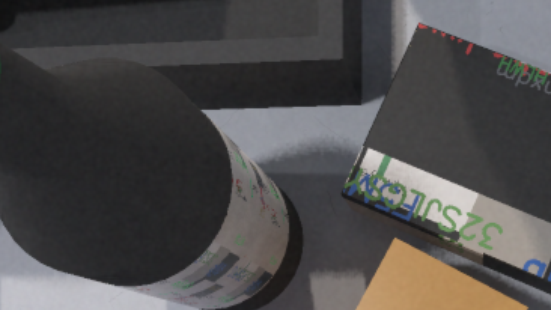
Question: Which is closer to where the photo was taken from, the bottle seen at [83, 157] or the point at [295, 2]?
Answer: the bottle seen at [83, 157]

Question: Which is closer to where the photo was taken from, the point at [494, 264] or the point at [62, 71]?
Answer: the point at [62, 71]

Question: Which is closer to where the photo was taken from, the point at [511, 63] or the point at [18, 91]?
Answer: the point at [18, 91]

